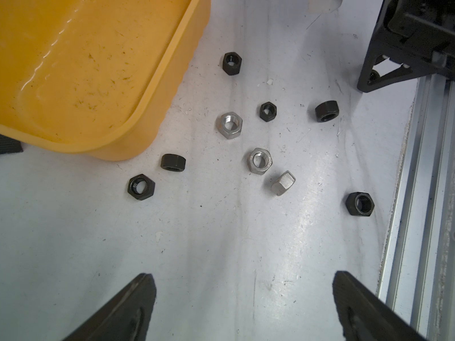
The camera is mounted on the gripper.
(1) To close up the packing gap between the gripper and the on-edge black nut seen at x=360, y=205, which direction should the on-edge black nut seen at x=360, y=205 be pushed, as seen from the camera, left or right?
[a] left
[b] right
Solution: [a]
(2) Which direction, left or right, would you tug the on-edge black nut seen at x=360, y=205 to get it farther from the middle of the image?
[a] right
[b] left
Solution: [a]
